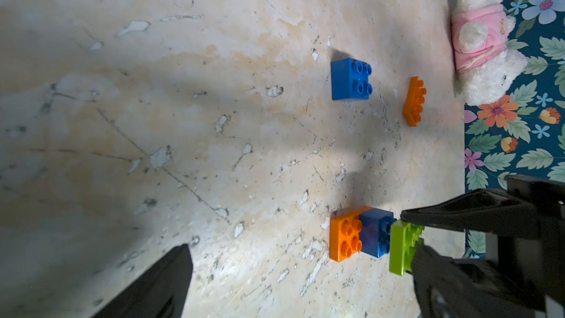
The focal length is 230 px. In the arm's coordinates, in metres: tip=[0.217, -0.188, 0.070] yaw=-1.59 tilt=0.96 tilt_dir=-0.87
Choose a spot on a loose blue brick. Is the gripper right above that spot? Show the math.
Loose blue brick: at (350, 78)
Going straight down, the gripper lands at: (230, 226)
Offset right in the image ≈ 0.091 m
Offset up in the image ≈ 0.095 m
Image right, in the arm's axes = (cos(yaw), sin(yaw)) = (cos(-1.59), sin(-1.59)) = (-0.019, -1.000)
Image up, in the arm's axes = (-sin(yaw), cos(yaw)) = (1.000, -0.019)
Move = offset right × image right + offset up × image up = 0.091 × (-0.019, -1.000) + 0.095 × (1.000, -0.019) = (0.093, -0.093) m
New position = tip + move = (0.217, -0.188) + (0.093, -0.093) = (0.310, -0.281) m
Distance to move = √(0.093² + (-0.093)²) = 0.132 m
Lined up (within 0.02 m)? 0.132 ≥ 0.02, so no
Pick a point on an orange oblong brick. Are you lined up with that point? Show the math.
Orange oblong brick: at (345, 235)
Going straight down, the gripper lands at: (230, 226)
Offset right in the image ≈ 0.098 m
Offset up in the image ≈ -0.026 m
Image right, in the arm's axes = (cos(yaw), sin(yaw)) = (cos(-1.59), sin(-1.59)) = (-0.019, -1.000)
Image up, in the arm's axes = (-sin(yaw), cos(yaw)) = (1.000, -0.019)
Move = offset right × image right + offset up × image up = 0.098 × (-0.019, -1.000) + (-0.026) × (1.000, -0.019) = (-0.028, -0.098) m
New position = tip + move = (0.217, -0.188) + (-0.028, -0.098) = (0.189, -0.286) m
Distance to move = √((-0.028)² + (-0.098)²) = 0.102 m
Lined up (within 0.02 m)? 0.102 ≥ 0.02, so no
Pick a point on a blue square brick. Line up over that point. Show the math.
Blue square brick: at (376, 233)
Going straight down, the gripper lands at: (230, 226)
Offset right in the image ≈ 0.120 m
Offset up in the image ≈ -0.026 m
Image right, in the arm's axes = (cos(yaw), sin(yaw)) = (cos(-1.59), sin(-1.59)) = (-0.019, -1.000)
Image up, in the arm's axes = (-sin(yaw), cos(yaw)) = (1.000, -0.019)
Move = offset right × image right + offset up × image up = 0.120 × (-0.019, -1.000) + (-0.026) × (1.000, -0.019) = (-0.028, -0.120) m
New position = tip + move = (0.217, -0.188) + (-0.028, -0.120) = (0.189, -0.308) m
Distance to move = √((-0.028)² + (-0.120)²) = 0.123 m
Lined up before moving (within 0.02 m)? 0.123 ≥ 0.02, so no
